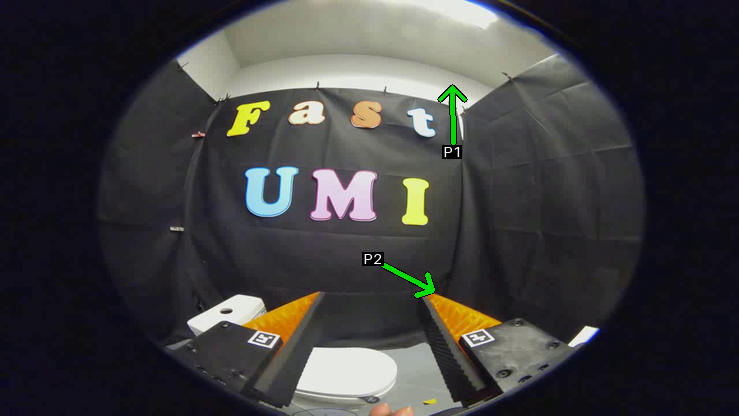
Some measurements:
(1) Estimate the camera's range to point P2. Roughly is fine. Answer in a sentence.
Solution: The distance from the camera to point P2 comes out to 42 in.
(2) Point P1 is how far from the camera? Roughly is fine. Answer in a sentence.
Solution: Point P1 appears at a camera distance of 50 in.
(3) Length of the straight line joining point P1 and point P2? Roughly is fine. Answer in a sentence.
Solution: Taking depth into account, point P1 and point P2 are 78 in apart.
